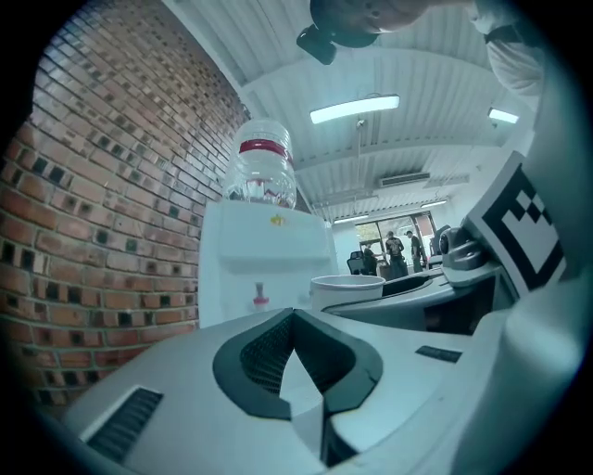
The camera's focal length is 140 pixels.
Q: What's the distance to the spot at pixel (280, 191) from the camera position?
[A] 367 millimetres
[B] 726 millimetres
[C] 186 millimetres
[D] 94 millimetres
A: [A]
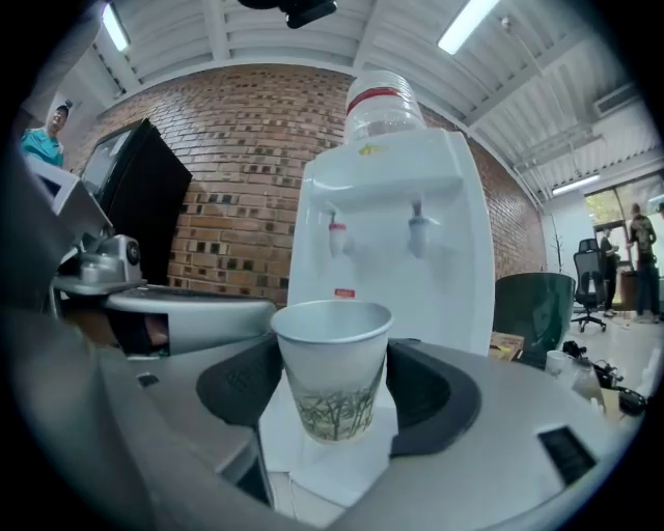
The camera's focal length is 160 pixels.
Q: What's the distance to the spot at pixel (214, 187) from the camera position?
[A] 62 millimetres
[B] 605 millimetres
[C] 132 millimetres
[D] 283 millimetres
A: [B]
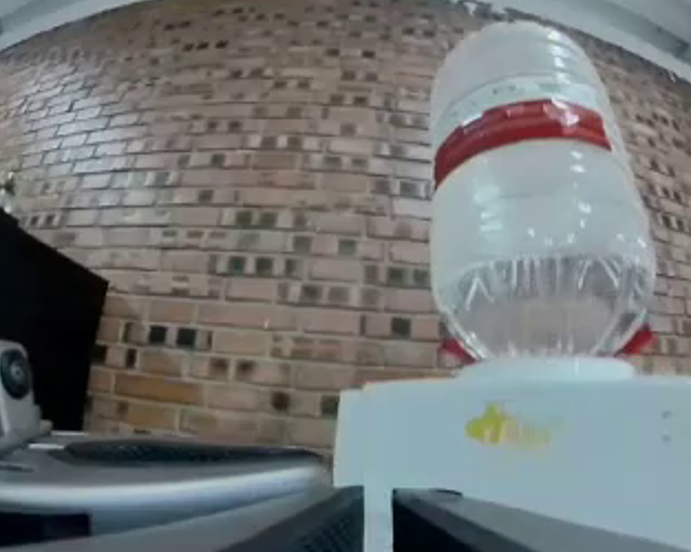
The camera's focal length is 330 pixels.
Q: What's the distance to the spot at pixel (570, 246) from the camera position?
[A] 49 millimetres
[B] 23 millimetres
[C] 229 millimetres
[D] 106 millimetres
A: [C]
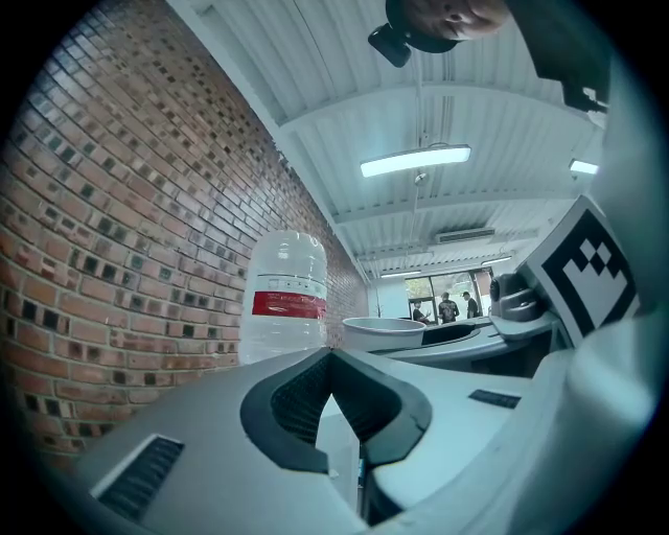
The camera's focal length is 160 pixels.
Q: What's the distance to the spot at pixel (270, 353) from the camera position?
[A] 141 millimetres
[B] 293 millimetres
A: [B]
